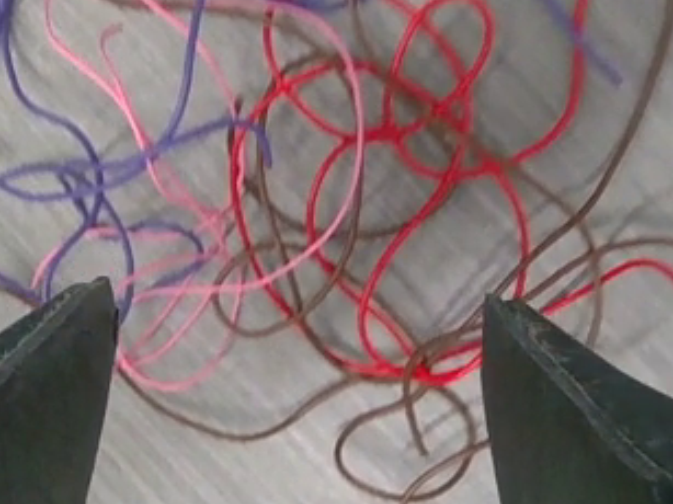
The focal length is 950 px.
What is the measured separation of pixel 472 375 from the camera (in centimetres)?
26.2

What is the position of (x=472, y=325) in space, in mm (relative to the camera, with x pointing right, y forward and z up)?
(36, 257, -19)

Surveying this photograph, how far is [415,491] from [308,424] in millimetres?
36

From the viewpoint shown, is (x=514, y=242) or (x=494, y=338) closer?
(x=494, y=338)

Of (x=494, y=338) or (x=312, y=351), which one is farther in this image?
(x=312, y=351)

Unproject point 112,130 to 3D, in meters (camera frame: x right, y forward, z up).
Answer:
(-0.061, 0.257, 0.033)

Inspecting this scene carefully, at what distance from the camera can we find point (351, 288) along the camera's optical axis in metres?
0.259

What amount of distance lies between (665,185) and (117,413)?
16.5 cm

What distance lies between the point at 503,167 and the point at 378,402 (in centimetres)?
7.4

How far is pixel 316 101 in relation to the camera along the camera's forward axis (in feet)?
0.811

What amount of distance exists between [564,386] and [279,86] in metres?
0.160

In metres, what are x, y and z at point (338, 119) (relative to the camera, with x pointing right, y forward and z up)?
(0.000, 0.247, 0.035)

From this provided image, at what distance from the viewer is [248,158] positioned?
0.254m

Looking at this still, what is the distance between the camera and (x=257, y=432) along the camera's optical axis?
10.80 inches

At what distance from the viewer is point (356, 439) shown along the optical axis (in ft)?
0.888

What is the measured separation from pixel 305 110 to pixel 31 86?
7.7cm

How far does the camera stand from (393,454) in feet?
0.887

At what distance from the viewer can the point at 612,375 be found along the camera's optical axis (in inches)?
4.33

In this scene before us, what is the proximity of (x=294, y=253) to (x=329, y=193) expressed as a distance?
0.019m

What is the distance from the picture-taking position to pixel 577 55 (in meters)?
0.235
